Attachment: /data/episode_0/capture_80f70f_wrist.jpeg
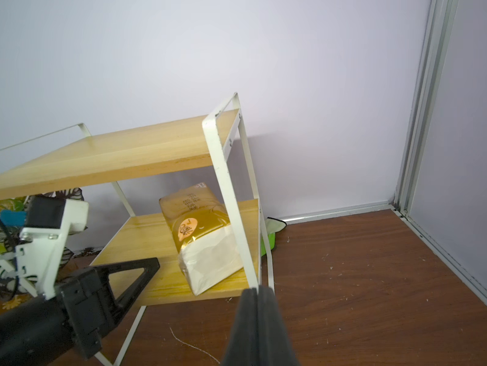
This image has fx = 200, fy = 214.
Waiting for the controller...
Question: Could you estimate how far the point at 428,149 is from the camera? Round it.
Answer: 49 centimeters

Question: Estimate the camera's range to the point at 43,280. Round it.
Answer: 21 centimeters

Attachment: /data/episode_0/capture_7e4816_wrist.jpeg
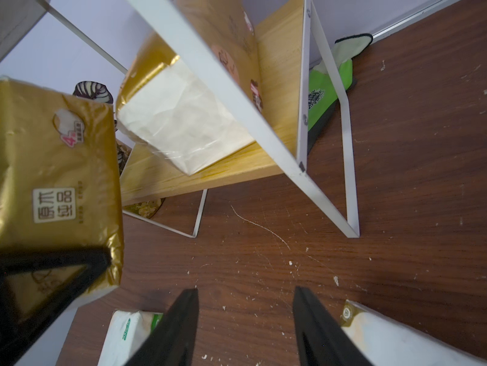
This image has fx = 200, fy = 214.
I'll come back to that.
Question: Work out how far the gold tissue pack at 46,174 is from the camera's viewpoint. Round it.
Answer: 14 centimeters

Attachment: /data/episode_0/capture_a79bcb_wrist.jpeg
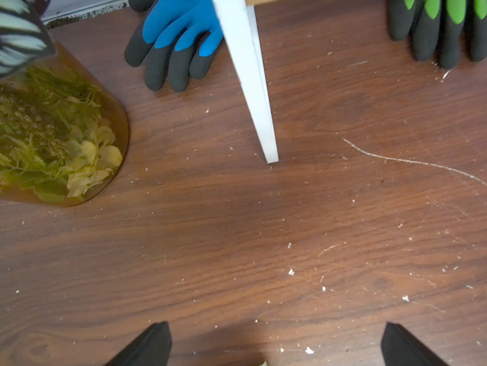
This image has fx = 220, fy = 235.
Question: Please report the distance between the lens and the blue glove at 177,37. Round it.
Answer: 28 centimeters

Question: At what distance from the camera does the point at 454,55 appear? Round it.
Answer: 21 centimeters

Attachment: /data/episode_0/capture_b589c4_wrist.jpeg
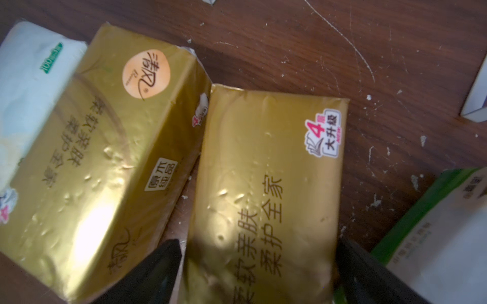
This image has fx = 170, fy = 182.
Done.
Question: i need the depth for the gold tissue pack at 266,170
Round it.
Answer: 9 centimeters

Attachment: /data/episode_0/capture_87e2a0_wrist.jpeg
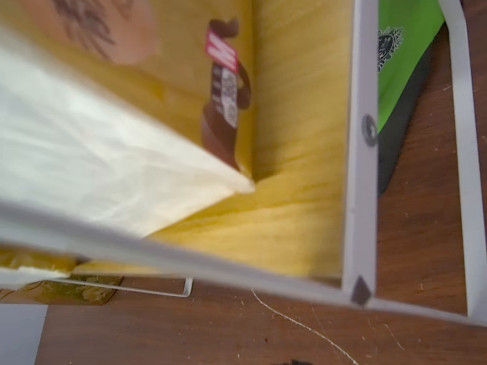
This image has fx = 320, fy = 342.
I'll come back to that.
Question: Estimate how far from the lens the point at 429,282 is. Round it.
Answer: 19 centimeters

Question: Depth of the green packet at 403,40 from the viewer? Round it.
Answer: 23 centimeters

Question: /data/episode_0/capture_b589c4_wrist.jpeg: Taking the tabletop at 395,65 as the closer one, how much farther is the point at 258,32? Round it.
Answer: 3 centimeters

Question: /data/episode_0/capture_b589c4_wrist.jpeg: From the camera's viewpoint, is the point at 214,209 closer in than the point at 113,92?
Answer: yes

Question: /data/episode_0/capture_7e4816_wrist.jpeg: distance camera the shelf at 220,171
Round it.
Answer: 17 centimeters

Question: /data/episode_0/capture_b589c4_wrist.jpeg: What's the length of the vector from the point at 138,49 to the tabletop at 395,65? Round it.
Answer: 23 centimeters

